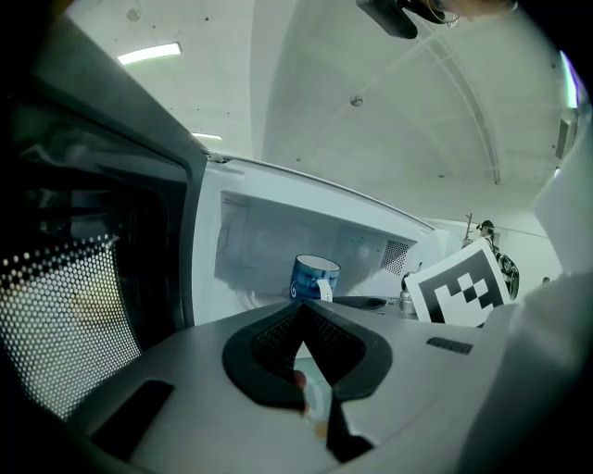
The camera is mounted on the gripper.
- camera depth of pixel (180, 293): 0.09 m.
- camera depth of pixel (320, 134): 3.35 m.
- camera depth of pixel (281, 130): 3.40 m.
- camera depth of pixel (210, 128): 3.50 m.
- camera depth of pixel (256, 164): 0.11 m.
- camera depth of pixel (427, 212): 4.68 m.
